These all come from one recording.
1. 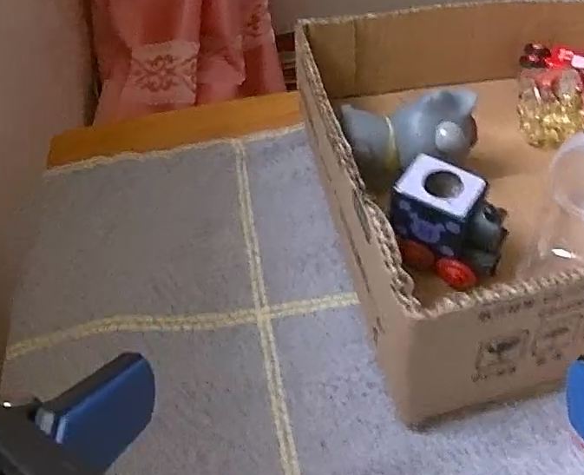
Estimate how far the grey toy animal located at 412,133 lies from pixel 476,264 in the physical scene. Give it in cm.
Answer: 8.1
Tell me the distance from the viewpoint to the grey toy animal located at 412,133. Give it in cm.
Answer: 32.0
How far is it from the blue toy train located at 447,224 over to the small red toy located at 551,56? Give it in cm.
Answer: 21.1
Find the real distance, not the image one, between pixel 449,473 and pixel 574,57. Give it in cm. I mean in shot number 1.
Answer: 29.9
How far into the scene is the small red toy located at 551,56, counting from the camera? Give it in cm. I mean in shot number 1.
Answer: 40.4
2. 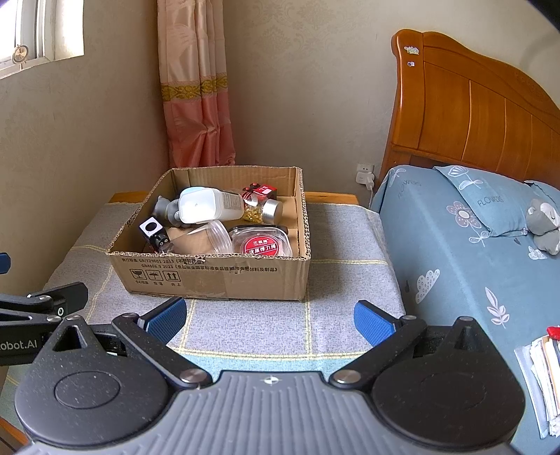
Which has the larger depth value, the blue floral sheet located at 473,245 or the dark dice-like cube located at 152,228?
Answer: blue floral sheet
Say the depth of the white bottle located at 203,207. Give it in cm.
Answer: 34.0
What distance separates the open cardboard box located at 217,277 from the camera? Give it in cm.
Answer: 29.8
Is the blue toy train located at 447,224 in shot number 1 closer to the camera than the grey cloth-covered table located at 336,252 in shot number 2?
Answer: yes
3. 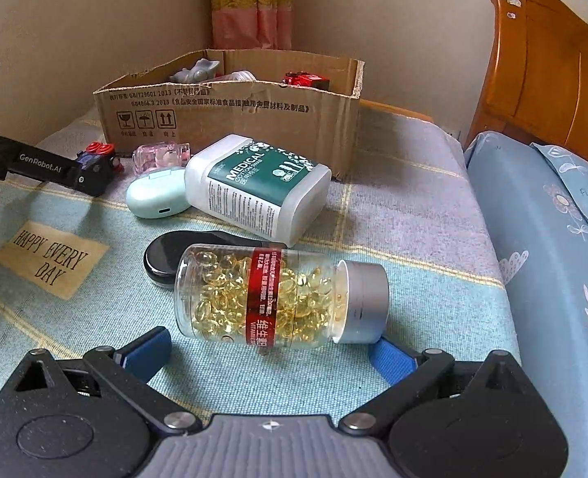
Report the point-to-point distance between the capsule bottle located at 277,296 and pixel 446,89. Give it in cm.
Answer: 120.1
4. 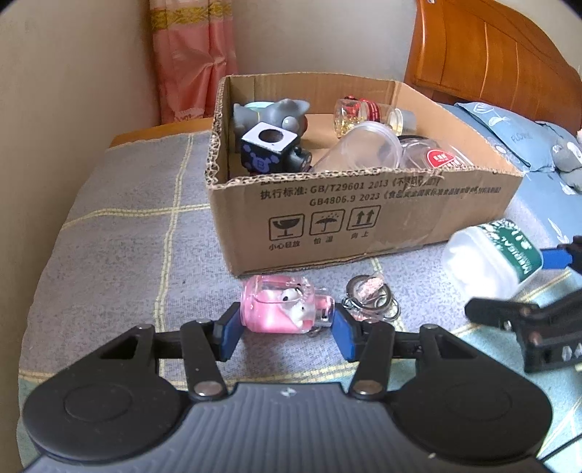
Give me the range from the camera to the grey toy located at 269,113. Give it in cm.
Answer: 22.6
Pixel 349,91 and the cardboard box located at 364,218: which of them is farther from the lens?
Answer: pixel 349,91
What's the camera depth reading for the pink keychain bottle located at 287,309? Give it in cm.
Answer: 13.3
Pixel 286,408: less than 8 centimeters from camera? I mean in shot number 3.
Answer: no
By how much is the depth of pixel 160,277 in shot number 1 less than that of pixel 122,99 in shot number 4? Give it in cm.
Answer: 10.9
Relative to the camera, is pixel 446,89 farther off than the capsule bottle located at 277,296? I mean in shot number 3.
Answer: yes
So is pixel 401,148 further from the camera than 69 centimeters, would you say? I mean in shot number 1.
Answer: no
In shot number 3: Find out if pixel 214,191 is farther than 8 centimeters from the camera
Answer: yes
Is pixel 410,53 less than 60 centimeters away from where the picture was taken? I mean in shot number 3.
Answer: no
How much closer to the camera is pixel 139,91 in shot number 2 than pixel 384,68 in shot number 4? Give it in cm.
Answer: 28.9
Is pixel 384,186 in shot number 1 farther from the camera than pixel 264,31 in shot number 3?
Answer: no
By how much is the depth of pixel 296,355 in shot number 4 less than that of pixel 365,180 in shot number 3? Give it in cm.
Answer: 11.9
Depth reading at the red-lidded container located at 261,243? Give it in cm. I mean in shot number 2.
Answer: 33.2
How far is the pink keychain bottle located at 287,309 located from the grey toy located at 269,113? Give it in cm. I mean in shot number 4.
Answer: 17.9
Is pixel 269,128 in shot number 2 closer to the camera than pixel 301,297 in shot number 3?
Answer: no
